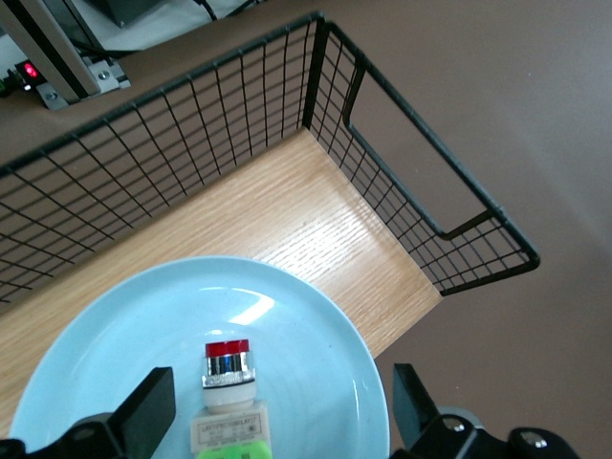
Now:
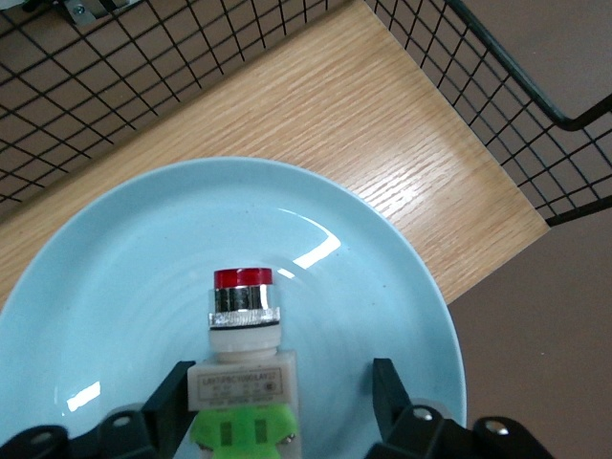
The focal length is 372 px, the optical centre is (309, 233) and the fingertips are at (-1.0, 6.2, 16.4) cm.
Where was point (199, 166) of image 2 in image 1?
[190, 261]
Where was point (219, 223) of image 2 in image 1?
[204, 303]
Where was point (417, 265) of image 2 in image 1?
[352, 331]
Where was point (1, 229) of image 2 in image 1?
[13, 313]
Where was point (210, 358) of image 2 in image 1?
[204, 409]
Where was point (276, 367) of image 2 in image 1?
[256, 413]
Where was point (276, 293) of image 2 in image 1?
[252, 357]
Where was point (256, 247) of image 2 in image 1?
[233, 320]
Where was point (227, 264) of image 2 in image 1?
[211, 335]
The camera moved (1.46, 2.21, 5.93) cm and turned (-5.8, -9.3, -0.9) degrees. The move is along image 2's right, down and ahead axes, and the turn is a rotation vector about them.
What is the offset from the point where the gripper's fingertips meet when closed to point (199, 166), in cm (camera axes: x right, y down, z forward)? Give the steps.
In image 1: (190, 261)
Lens distortion: small
Corrected for the turn = (190, 261) rotated by (5.8, 9.3, 0.9) degrees = (254, 222)
Parallax in y = 222 - 166 = 56 px
Pixels from centre = 222 - 233 = -11 px
Depth = (focal length * move down - pixels from centre * move ahead) / parallax = (372 * 2.21 - (-11) * 5.93) / 56 = (822.12 - (-65.23)) / 56 = 887.35 / 56 = 15.8 cm
Right of the camera = (x - centre x) * depth / focal length = (199 - 309) * 15.8 / 372 = -4.7 cm
Down from the camera = (y - centre y) * depth / focal length = (166 - 233) * 15.8 / 372 = -2.8 cm
From the fingertips = (right, down, depth) - fingertips = (-4.7, -2.8, 15.8) - (-1.0, 6.2, 16.4) = (-3.7, -9.0, -0.6) cm
Between the fingers? no
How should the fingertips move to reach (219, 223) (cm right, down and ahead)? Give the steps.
In image 1: (204, 303)
Lens distortion: small
Corrected for the turn = (204, 303) rotated by (5.8, 9.3, 0.9) degrees = (267, 262)
Parallax in x = 267 - 219 = 48 px
Pixels from centre = 267 - 309 = -42 px
Depth = (focal length * move right - pixels from centre * move ahead) / parallax = (372 * 1.46 - (-42) * 5.93) / 48 = (543.12 - (-249.06)) / 48 = 792.18 / 48 = 16.5 cm
Right of the camera = (x - centre x) * depth / focal length = (219 - 309) * 16.5 / 372 = -4.0 cm
Down from the camera = (y - centre y) * depth / focal length = (223 - 233) * 16.5 / 372 = -0.4 cm
From the fingertips = (right, down, depth) - fingertips = (-4.0, -0.4, 16.5) - (-1.0, 6.2, 16.4) = (-3.0, -6.6, 0.1) cm
Between the fingers? no
